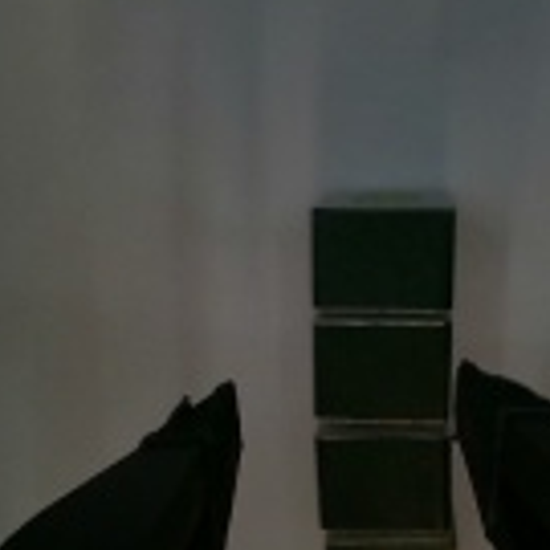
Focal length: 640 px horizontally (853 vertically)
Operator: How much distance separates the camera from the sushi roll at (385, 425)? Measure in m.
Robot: 0.165 m
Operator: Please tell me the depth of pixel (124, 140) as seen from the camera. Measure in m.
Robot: 0.203 m
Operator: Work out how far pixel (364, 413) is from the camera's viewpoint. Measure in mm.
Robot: 166 mm
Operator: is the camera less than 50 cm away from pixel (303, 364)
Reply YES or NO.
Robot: YES
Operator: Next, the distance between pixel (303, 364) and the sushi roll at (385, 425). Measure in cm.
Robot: 4.1 cm
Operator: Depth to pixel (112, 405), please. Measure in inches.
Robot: 8.5 in
